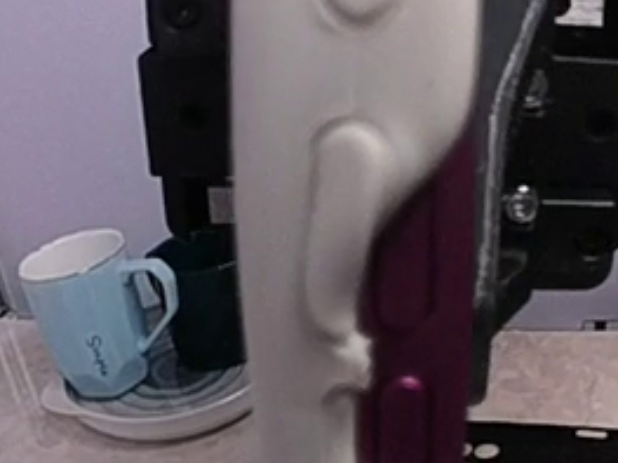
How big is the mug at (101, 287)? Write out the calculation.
Real span ≈ 12.1 cm
Opposite edges: (77, 233), (142, 379)
Apparent span = √((142 − 77)² + (379 − 233)²) = 160 px
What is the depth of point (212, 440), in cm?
56.0
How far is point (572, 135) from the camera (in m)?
0.15
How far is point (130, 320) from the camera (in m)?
0.58
